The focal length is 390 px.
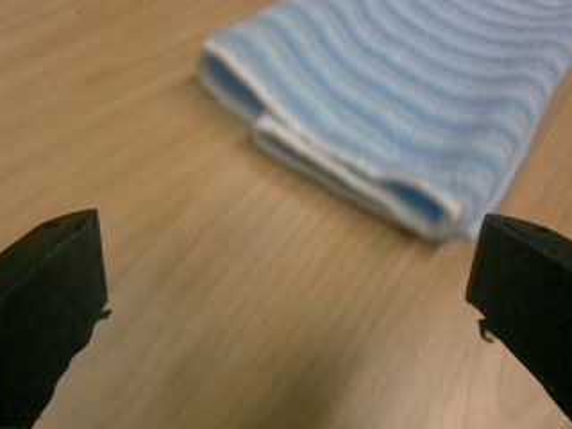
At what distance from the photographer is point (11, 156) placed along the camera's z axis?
6.41 inches

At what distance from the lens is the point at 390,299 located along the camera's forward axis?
0.497 ft

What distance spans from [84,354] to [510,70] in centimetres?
26.2

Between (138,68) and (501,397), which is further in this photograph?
(138,68)

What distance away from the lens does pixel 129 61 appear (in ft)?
0.673

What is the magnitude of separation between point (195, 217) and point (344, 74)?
0.118m

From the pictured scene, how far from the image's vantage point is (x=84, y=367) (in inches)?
4.83

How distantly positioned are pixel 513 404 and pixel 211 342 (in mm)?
104

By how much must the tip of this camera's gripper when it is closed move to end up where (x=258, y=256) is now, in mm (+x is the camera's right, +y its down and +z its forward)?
(-10, 9, 40)

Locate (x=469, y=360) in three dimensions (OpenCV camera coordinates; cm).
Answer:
(6.4, 5.2, 14.3)

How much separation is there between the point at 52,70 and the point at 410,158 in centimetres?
18.8

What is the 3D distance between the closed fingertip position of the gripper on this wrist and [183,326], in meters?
0.052

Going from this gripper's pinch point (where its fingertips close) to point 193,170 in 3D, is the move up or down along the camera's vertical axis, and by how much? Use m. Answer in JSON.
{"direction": "up", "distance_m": 0.027}

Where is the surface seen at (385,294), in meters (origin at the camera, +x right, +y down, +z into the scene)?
(0.037, 0.030, 0.152)

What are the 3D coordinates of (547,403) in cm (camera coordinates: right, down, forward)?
(8.8, 6.4, 13.9)

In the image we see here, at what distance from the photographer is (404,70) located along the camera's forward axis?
8.99 inches

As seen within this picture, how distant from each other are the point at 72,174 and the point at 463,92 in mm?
207

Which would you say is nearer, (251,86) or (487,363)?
(487,363)

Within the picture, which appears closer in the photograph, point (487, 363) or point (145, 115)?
point (487, 363)

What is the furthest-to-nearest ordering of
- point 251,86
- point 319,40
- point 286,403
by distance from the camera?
point 319,40, point 251,86, point 286,403

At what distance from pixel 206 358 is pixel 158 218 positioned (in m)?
0.060

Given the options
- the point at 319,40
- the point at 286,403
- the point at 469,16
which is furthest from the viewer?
the point at 469,16

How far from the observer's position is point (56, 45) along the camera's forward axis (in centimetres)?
20.5

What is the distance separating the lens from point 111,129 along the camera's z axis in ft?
0.584

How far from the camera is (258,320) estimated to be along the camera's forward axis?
14.0 centimetres

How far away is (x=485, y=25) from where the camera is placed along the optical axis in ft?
0.861

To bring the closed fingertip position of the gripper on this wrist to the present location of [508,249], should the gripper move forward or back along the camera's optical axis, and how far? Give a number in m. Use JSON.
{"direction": "back", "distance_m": 0.030}
